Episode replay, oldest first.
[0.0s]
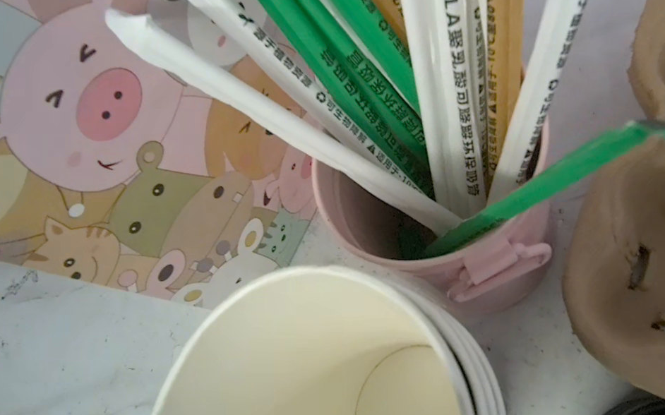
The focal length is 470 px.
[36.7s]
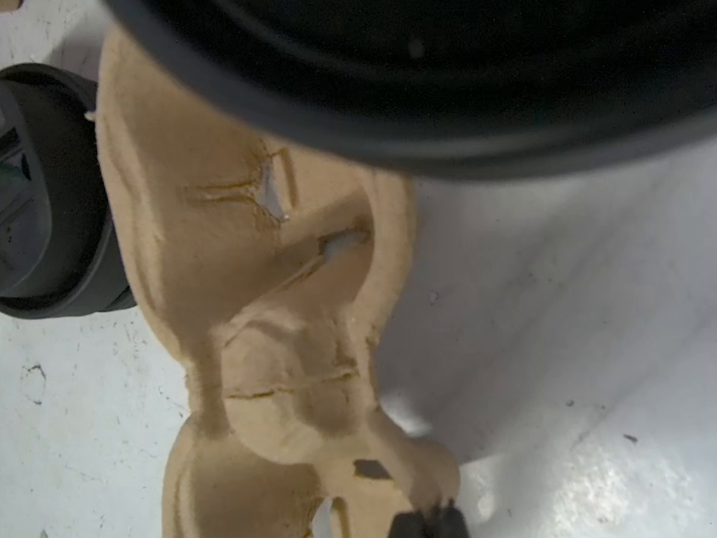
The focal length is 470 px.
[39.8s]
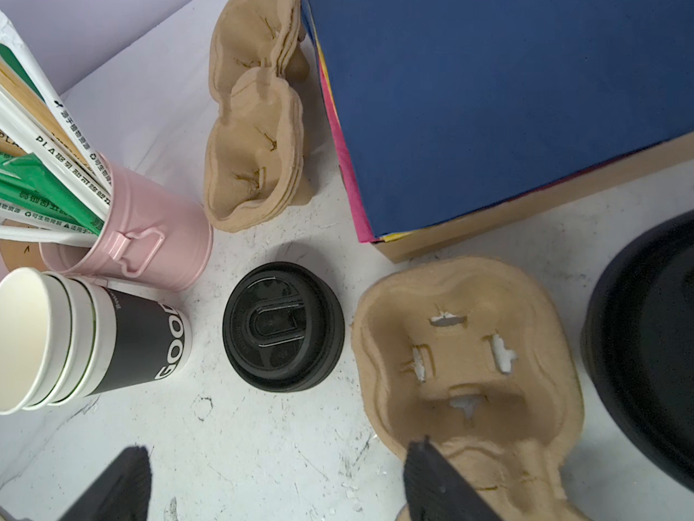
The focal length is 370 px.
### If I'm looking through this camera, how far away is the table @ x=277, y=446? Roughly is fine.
287 mm.

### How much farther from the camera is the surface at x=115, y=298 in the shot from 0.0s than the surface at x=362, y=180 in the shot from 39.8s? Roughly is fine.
147 mm.

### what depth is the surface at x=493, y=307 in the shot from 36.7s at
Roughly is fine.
139 mm.

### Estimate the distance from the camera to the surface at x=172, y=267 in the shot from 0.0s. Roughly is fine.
248 mm.

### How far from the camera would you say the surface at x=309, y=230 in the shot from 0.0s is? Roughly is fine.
332 mm.

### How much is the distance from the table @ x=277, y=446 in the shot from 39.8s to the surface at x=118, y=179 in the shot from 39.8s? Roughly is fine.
227 mm.

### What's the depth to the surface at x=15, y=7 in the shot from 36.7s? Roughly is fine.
238 mm.

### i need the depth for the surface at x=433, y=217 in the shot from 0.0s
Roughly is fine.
207 mm.

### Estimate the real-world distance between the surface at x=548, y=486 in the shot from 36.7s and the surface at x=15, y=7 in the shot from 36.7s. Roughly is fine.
289 mm.

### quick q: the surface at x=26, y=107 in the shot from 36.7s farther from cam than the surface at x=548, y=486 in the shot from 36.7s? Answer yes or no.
Yes.

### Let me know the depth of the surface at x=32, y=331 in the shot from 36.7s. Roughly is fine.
267 mm.

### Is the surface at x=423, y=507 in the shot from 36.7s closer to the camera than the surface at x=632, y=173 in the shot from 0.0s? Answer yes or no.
Yes.

